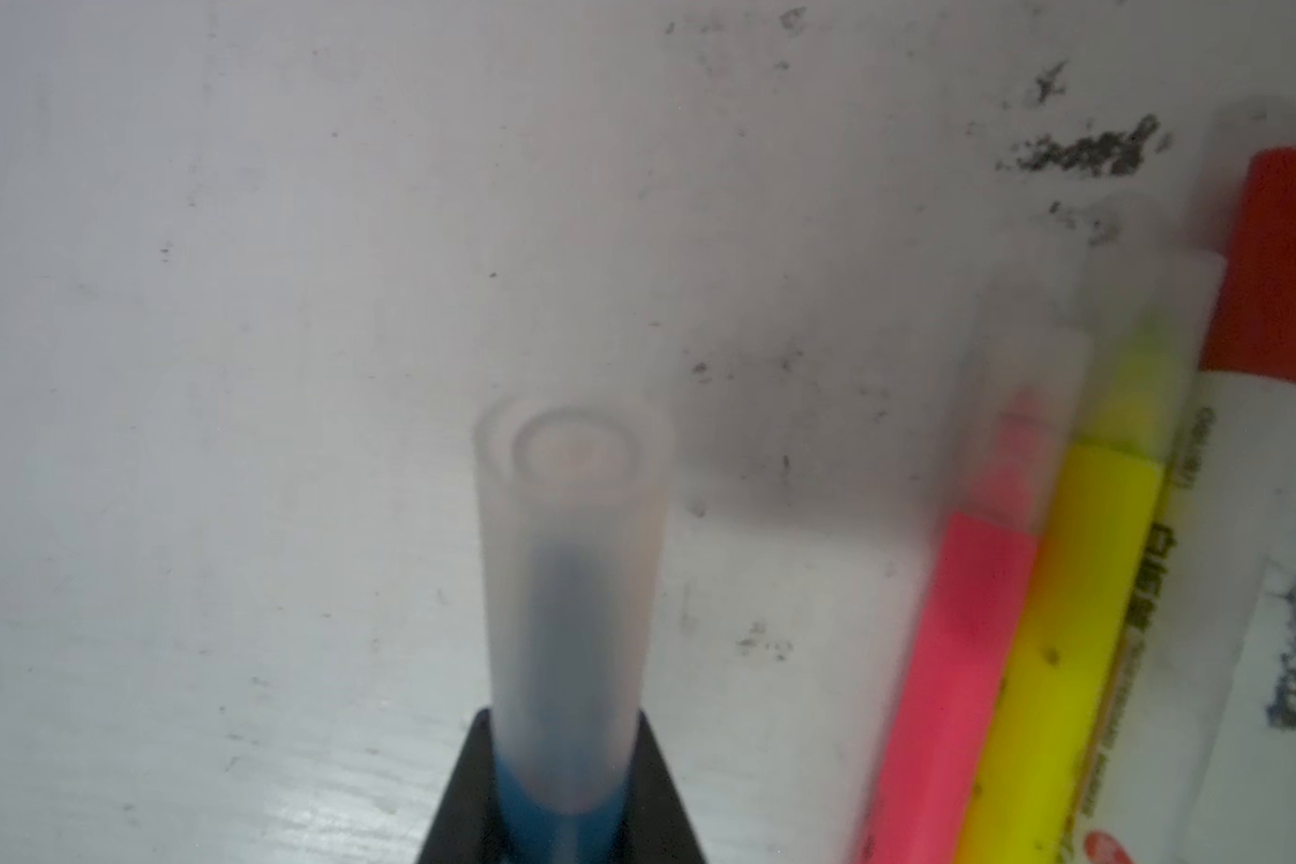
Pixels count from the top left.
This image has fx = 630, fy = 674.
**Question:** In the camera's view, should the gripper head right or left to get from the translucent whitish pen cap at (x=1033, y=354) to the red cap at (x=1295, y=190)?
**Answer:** Right.

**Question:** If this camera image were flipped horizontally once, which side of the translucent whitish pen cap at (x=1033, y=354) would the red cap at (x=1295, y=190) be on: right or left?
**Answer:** Left.

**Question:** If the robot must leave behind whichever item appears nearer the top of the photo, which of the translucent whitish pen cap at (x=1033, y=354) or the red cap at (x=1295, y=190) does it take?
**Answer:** The translucent whitish pen cap.

